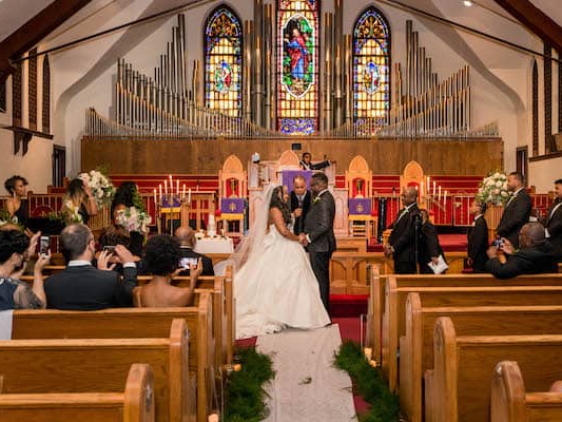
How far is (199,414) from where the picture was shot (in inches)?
147

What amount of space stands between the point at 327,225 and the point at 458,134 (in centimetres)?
962

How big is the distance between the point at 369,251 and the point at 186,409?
6.77m

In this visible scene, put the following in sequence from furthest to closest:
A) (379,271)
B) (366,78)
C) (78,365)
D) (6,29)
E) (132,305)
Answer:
(366,78)
(6,29)
(379,271)
(132,305)
(78,365)

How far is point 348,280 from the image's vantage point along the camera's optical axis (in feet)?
27.7

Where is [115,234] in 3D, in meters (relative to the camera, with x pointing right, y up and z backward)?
(-1.22, -0.17, -5.27)

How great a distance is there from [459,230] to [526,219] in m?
4.22

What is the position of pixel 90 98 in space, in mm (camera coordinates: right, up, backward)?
(-4229, 2489, -15839)

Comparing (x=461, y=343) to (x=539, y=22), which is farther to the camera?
(x=539, y=22)

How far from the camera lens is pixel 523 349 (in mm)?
2784

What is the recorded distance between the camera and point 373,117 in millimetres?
16260

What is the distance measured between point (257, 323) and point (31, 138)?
838 cm

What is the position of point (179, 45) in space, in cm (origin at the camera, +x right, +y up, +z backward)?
(-231, 376, -1625)

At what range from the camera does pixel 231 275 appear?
5.46 metres

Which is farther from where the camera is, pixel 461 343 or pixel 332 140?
pixel 332 140

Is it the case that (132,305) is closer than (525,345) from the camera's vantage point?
No

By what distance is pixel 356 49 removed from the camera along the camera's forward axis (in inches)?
662

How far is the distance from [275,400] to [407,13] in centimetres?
1385

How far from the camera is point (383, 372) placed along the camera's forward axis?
16.0ft

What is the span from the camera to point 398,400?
4.30m

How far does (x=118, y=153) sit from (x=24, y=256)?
11.7 meters

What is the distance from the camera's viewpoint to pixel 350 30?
1674 centimetres

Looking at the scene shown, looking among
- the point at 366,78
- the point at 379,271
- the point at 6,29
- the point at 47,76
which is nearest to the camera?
the point at 379,271
